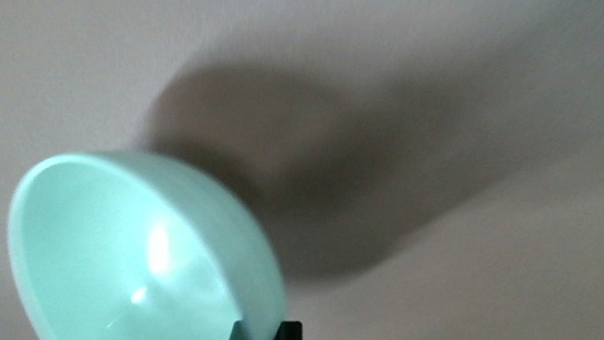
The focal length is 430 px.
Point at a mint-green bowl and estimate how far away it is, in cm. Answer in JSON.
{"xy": [140, 262], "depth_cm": 21.5}
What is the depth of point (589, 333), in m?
0.20
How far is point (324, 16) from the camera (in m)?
0.17
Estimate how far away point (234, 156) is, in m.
0.21
